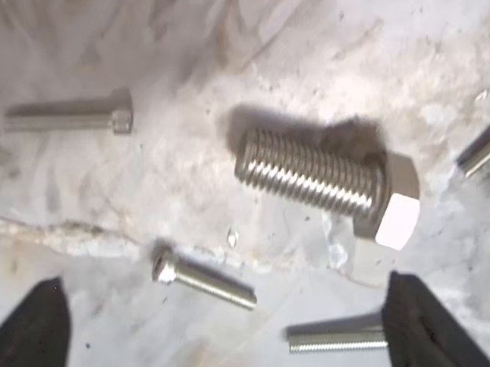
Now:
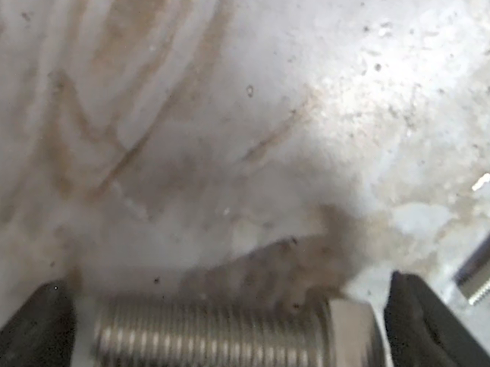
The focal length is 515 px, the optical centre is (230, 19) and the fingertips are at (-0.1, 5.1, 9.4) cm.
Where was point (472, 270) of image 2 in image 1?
[469, 155]
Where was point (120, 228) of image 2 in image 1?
[252, 94]
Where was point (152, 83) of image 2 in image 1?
[284, 2]
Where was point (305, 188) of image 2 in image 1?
[368, 84]
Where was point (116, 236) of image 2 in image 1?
[249, 98]
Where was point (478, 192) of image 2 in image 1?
[477, 103]
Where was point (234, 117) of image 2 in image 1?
[329, 30]
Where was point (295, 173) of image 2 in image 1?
[363, 73]
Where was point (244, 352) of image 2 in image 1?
[334, 174]
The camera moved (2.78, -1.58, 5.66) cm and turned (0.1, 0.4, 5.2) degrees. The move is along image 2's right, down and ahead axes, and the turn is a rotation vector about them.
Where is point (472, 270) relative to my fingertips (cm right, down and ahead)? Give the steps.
Match in image 1: (469, 155)
Lens distortion: small
Corrected for the turn = (469, 155) rotated by (-0.1, -0.4, -5.2) degrees = (476, 134)
Disparity in y = 134 - 270 = -136 px
Pixels from centre = 134 - 19 = 115 px
Depth = (focal length * move down - pixels from centre * move ahead) / disparity = (515 * (-1.58) - 115 * 5.66) / (-136) = (-813.7 - 650.9) / (-136) = -1464.6 / (-136) = 10.8 cm
Right of the camera: about 5.0 cm
Down from the camera: about 4.9 cm
From the fingertips = (right, down, depth) - fingertips = (5.0, 4.9, 10.8) - (-0.1, 5.1, 9.4) = (5.1, -0.2, 1.4) cm
Between the fingers? no
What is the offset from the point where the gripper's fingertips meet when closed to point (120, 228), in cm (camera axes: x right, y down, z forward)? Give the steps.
Match in image 1: (252, 94)
Lens distortion: small
Corrected for the turn = (252, 94) rotated by (-0.1, -0.4, -5.2) degrees = (255, 93)
Disparity in x = 255 - 120 = 135 px
Pixels from centre = 255 - 230 = 25 px
Depth = (focal length * move right - pixels from centre * move ahead) / disparity = (515 * 2.78 - 25 * 5.66) / 135 = (1431.7 - 141.5) / 135 = 1290.2 / 135 = 9.6 cm
Right of the camera: about -2.0 cm
Down from the camera: about 3.6 cm
From the fingertips = (right, down, depth) - fingertips = (-2.0, 3.6, 9.6) - (-0.1, 5.1, 9.4) = (-1.9, -1.5, 0.2) cm
Between the fingers? maybe
